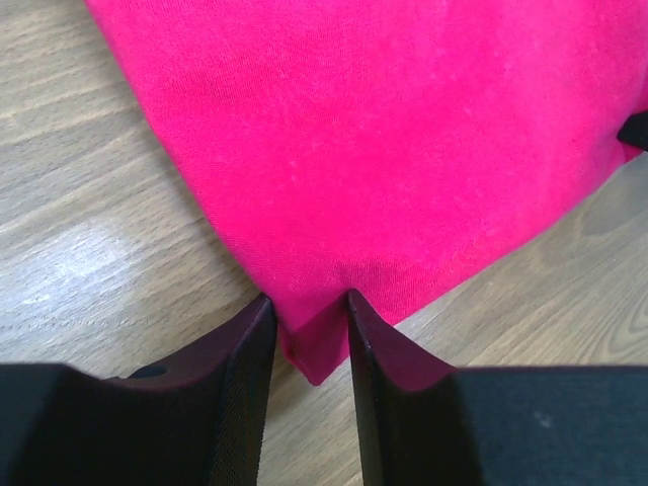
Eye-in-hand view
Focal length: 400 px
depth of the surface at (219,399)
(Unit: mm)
65 mm
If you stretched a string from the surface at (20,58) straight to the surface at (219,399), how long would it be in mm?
129 mm
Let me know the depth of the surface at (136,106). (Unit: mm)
135 mm
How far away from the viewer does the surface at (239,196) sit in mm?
139 mm
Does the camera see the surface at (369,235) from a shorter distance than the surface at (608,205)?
yes
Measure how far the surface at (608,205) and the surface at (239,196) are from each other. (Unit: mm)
202 mm
